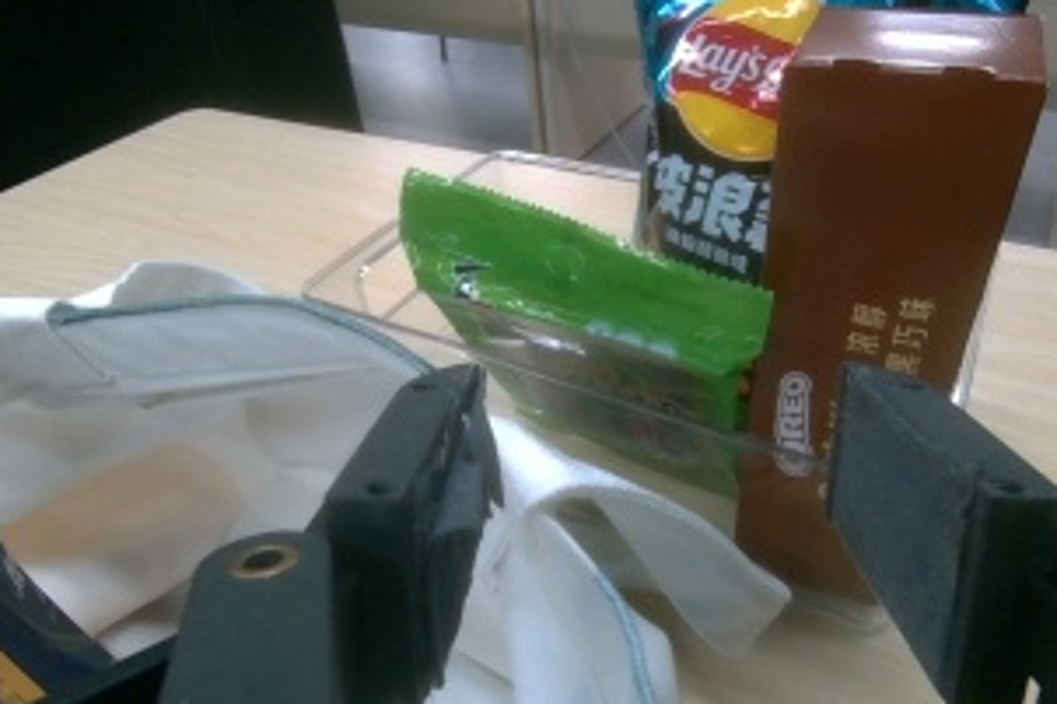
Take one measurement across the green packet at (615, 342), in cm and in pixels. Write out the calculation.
Actual span ~ 10.9 cm
Edge pixels: (410, 266), (745, 390)
Apparent span = sqrt((745 - 410)**2 + (390 - 266)**2) = 357 px
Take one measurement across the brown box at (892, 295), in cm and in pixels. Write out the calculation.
Actual span ~ 5.2 cm
Edge pixels: (768, 256), (971, 320)
Apparent span = sqrt((971 - 768)**2 + (320 - 256)**2) = 213 px
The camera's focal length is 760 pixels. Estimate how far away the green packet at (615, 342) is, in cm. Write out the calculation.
Depth = focal length * actual span / apparent span = 760 * 10.9 / 357 = 23.2 cm
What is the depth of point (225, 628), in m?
0.06
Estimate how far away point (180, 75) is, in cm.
142.0
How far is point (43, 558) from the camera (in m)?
0.27
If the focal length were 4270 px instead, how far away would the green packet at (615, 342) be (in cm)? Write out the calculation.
Depth = focal length * actual span / apparent span = 4270 * 10.9 / 357 = 130.4 cm
